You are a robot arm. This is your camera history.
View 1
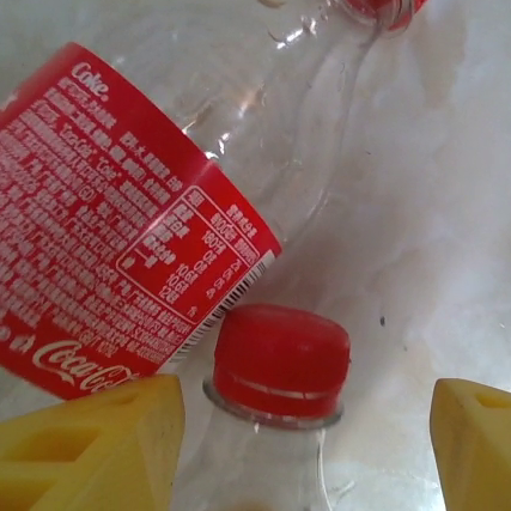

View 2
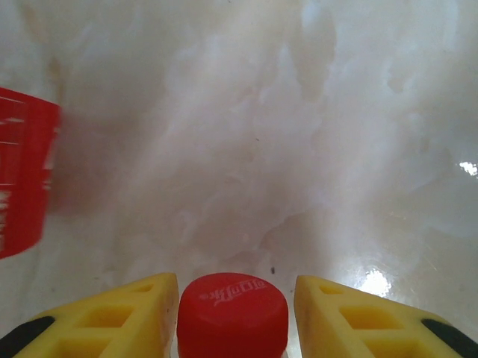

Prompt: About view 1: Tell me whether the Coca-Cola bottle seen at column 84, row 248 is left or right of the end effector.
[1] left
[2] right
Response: 1

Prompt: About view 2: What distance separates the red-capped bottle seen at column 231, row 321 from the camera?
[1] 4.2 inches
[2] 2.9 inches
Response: 2

